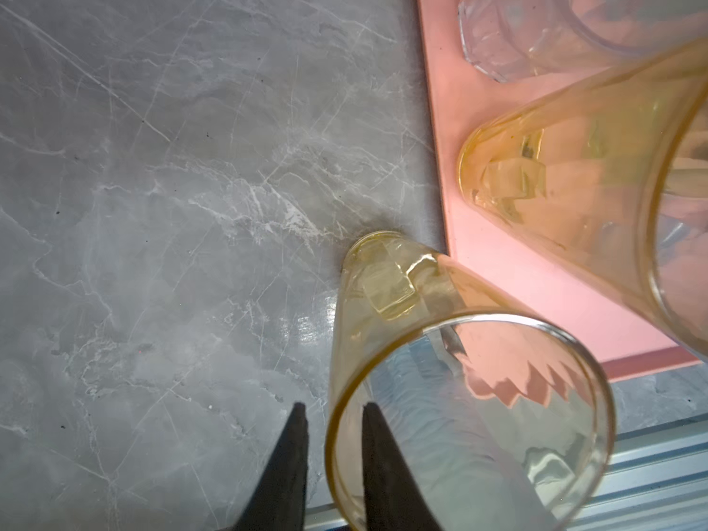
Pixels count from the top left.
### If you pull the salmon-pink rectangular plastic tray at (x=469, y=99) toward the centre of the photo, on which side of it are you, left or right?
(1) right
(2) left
2

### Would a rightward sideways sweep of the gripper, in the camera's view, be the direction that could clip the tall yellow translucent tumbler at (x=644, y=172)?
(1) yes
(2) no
1

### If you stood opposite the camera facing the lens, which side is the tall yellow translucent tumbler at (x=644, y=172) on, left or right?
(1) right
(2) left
2

